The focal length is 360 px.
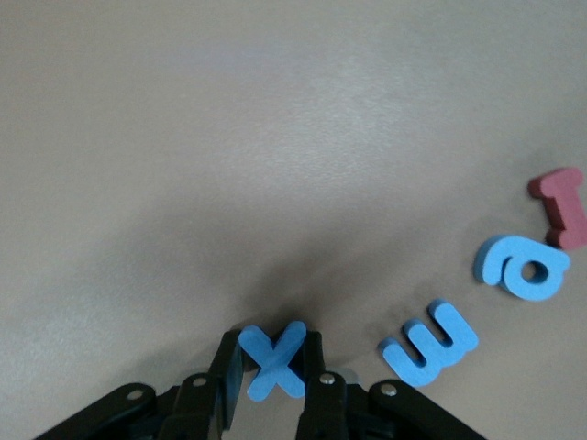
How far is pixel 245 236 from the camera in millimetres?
153

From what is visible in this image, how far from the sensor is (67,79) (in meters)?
0.148

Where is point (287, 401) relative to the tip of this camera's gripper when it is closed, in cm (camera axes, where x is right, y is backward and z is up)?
(0.7, 0.6, -2.1)

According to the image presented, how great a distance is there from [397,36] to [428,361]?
5.38 inches

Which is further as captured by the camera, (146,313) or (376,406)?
(146,313)

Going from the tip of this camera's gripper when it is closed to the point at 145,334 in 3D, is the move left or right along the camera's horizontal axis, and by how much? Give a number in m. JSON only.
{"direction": "left", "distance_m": 0.056}

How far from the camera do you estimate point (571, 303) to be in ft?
0.501

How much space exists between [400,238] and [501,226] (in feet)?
0.143

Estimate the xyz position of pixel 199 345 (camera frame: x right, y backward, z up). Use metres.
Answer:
(-0.042, -0.156, -0.055)

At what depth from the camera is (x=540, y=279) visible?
148 mm

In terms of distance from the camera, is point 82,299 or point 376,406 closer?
point 376,406

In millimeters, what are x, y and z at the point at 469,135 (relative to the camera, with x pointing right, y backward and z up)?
(73, -148, 36)

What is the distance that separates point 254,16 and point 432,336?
0.153 meters

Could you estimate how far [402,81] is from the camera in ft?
0.481

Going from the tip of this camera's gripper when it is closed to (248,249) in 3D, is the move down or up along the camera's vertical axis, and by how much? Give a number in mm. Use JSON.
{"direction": "up", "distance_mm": 48}

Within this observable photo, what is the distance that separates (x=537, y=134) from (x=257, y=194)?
0.394 feet

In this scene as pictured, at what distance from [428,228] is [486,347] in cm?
5.9

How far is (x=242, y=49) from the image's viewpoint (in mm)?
147

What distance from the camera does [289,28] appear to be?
14.6 centimetres

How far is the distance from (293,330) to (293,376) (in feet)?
0.066

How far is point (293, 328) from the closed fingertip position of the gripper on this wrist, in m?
0.023

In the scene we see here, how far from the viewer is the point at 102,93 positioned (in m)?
0.149

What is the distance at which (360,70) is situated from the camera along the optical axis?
146 mm

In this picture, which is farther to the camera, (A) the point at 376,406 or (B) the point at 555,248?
(B) the point at 555,248

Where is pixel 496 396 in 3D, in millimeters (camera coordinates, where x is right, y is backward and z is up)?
(90, -156, -78)
